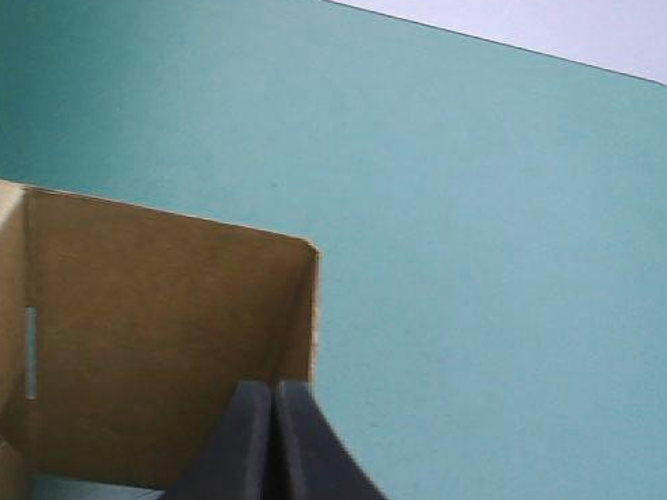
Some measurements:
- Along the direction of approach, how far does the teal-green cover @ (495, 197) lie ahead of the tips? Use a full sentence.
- The axial distance from the jaws to the teal-green cover @ (495, 197) is 0.389 metres.
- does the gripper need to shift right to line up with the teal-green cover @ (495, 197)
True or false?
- True.
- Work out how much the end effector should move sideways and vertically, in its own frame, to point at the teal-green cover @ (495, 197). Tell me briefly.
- Move the gripper 0.173 metres right and 0.067 metres down.
